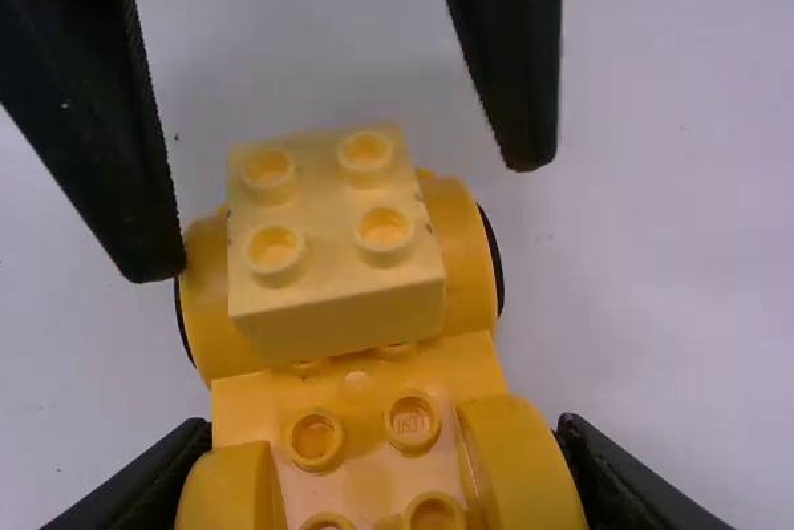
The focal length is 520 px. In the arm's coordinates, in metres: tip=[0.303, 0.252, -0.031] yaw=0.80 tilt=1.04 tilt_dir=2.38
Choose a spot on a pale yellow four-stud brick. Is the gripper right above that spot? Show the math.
Pale yellow four-stud brick: at (337, 315)
Spot straight below the gripper: (382, 446)
Offset right in the picture ≈ -0.005 m
Offset up in the picture ≈ 0.013 m
Picture right, in the arm's axes = (cos(yaw), sin(yaw)) = (cos(0.80), sin(0.80)) = (0.697, 0.717)
Picture up, in the arm's axes = (-sin(yaw), cos(yaw)) = (-0.717, 0.697)
Move = offset right × picture right + offset up × picture up = -0.005 × (0.697, 0.717) + 0.013 × (-0.717, 0.697) = (-0.013, 0.005) m
Goal = tip + move = (0.303, 0.252) + (-0.013, 0.005) = (0.290, 0.257) m
Distance to move = √((-0.013)² + 0.005²) = 0.014 m
Lined up (within 0.02 m)? 0.014 < 0.02, so yes
